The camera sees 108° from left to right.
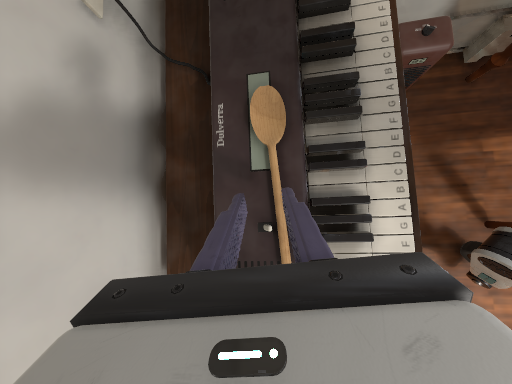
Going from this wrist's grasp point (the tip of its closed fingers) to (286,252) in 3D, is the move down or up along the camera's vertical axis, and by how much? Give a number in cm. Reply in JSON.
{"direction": "down", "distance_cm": 6.7}

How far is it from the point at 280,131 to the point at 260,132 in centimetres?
2.7

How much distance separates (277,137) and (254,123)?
0.037 metres

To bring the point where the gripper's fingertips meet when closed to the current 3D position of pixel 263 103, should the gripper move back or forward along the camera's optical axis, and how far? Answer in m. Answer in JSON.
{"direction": "forward", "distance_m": 0.054}

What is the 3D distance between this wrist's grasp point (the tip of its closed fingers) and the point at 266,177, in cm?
6.1

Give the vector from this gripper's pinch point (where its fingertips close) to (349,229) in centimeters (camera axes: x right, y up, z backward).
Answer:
(11.8, -4.1, -4.7)

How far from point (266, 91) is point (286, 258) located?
8.90 inches

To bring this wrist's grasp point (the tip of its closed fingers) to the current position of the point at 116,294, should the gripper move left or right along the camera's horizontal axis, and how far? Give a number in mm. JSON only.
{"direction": "left", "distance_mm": 63}

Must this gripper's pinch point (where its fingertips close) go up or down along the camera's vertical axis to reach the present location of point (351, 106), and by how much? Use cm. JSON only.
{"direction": "up", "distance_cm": 12.2}

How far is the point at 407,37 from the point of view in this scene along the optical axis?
0.665 m

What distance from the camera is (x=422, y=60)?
2.297 feet

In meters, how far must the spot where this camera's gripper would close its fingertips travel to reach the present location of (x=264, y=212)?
0.054

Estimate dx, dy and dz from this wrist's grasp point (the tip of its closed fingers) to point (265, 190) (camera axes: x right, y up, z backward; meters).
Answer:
(0.004, 0.012, -0.052)

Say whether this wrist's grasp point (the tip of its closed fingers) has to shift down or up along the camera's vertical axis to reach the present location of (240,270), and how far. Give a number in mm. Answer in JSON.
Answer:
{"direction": "down", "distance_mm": 22}

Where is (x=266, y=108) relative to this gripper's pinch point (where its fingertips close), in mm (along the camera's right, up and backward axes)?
(6, 126, -54)

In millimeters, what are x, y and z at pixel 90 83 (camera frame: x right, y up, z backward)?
(-230, 151, -261)

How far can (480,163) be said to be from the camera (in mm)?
883

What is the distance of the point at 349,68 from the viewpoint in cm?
27.0

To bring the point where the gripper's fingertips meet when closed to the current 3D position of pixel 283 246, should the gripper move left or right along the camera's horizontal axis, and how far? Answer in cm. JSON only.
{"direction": "right", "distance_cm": 2.6}

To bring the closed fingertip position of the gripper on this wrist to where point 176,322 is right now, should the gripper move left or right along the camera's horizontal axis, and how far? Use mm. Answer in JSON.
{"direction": "left", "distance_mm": 33}
